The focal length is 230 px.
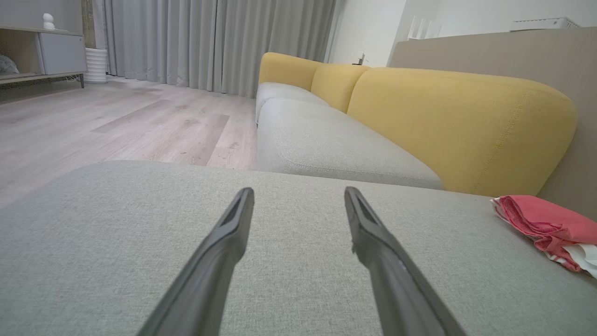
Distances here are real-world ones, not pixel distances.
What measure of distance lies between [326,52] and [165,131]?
278.3cm

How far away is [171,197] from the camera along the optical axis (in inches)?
11.82

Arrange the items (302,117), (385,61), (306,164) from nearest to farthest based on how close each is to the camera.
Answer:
(306,164) < (302,117) < (385,61)

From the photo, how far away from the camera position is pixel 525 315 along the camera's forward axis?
22.3 cm

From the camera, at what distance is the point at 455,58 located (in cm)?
115.4

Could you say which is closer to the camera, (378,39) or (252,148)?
(252,148)

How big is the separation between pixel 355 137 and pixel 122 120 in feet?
5.45

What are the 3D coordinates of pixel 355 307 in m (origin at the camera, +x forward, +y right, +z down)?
(0.202, 0.051, 0.116)

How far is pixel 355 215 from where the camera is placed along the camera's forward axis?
0.09 metres

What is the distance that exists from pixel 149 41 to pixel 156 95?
1153mm

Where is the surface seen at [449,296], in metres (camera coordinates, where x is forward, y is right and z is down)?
(0.229, 0.156, 0.122)

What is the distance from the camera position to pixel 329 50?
3.26 metres

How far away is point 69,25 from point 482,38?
3524 mm

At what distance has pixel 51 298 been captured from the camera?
0.526 ft

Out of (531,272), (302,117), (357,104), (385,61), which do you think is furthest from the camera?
(385,61)

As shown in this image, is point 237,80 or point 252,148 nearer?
point 252,148

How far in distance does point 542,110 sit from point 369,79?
94.5 cm

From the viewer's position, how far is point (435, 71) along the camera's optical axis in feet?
3.18

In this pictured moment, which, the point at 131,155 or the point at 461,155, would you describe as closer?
the point at 461,155

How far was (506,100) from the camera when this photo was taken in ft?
2.07

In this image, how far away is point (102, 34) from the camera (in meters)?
2.79

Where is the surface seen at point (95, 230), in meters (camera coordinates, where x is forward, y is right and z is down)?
(0.229, -0.211, 0.054)

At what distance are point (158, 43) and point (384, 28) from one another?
2.88 meters
